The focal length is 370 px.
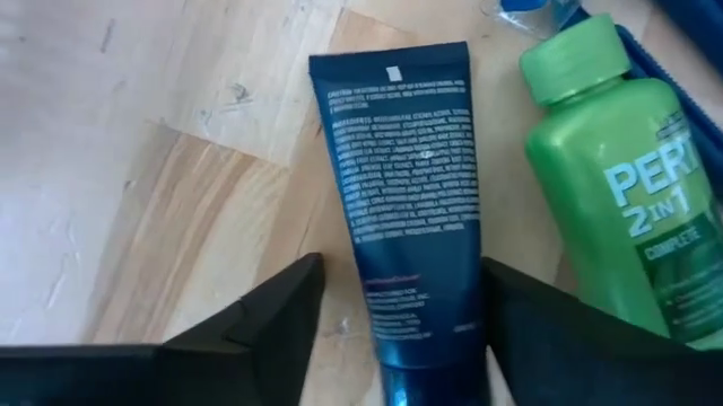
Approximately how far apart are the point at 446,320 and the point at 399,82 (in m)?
0.062

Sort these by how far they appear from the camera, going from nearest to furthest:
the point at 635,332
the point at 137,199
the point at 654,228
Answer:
the point at 635,332 → the point at 654,228 → the point at 137,199

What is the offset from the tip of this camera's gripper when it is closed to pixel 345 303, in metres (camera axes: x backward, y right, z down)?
(-0.013, -0.017, 0.014)

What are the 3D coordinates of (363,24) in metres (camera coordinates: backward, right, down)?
(-0.114, 0.000, -0.057)

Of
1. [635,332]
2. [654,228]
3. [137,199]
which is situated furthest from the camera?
[137,199]

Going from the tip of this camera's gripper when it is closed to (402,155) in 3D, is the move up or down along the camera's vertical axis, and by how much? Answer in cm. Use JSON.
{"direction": "up", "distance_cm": 3.2}

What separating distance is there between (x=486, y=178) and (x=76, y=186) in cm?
12.9

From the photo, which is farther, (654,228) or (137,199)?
(137,199)

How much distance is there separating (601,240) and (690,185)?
0.024m

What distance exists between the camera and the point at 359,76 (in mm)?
95

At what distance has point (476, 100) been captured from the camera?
115mm

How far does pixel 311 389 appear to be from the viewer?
123 mm

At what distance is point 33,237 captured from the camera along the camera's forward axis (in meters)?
0.111

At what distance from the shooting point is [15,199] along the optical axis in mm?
110

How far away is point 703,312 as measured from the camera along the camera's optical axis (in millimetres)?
91

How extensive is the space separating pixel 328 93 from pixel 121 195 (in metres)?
0.074

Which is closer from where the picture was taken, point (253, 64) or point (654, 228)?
point (654, 228)

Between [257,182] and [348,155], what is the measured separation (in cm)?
3.9

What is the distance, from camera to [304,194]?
120 mm

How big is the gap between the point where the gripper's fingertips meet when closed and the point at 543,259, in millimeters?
51

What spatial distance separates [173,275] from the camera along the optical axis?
0.116 metres

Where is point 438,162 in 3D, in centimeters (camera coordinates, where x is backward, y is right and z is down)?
(-9.4, 1.9, -1.1)

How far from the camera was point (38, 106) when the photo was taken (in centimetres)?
11.0

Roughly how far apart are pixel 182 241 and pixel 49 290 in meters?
0.043

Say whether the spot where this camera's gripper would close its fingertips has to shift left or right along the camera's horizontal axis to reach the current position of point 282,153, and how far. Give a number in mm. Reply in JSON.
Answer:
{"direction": "left", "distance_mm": 37}

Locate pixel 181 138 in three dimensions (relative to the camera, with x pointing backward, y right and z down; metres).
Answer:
(-0.115, -0.058, -0.022)
